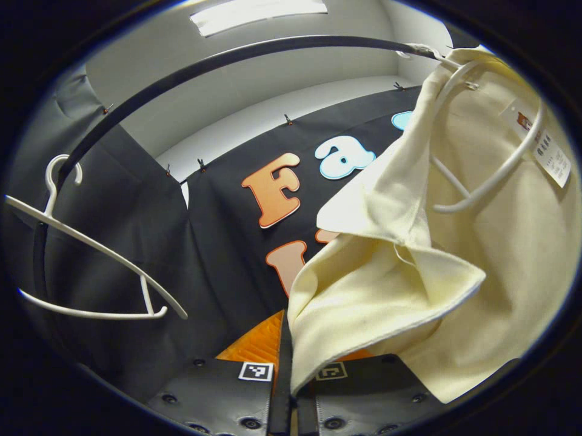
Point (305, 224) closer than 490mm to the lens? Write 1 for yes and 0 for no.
0
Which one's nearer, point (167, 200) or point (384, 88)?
point (167, 200)
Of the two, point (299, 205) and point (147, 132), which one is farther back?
point (147, 132)
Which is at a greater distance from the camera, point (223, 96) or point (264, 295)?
point (223, 96)
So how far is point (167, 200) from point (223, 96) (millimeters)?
about 1704mm
